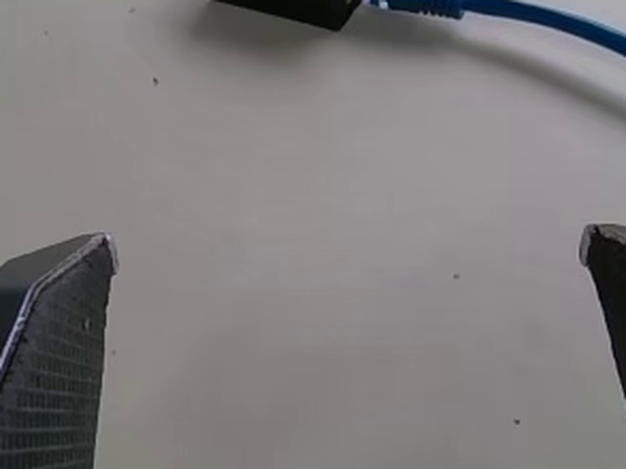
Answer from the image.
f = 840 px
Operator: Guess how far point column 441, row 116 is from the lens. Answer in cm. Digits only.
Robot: 20
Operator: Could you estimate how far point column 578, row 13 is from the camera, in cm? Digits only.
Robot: 21
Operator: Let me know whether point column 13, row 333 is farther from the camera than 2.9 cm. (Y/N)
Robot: Y
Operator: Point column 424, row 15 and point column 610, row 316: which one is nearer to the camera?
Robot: point column 610, row 316
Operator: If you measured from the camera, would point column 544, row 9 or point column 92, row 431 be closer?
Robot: point column 92, row 431
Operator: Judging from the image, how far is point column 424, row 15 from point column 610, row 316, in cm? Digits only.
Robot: 14
